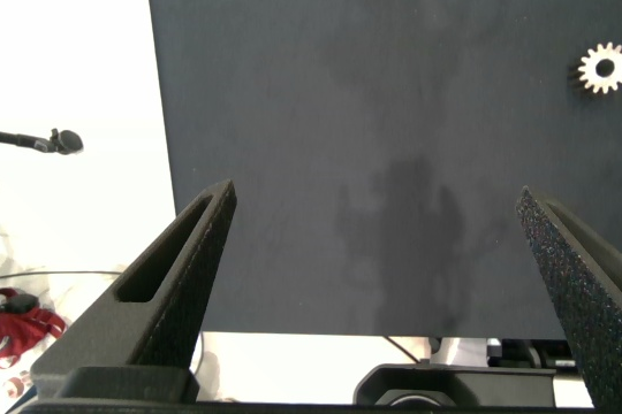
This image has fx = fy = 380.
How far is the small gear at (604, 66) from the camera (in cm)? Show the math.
Real span ≈ 4.0 cm
Opposite edges: (602, 91), (607, 44)
Apparent span = sqrt((607 - 602)^2 + (91 - 44)^2) = 47 px
Depth = focal length * real span / apparent span = 380 * 4.0 / 47 = 32.3 cm
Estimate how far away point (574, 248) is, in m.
0.093
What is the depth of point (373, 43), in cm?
37.7
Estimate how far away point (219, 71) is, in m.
0.404
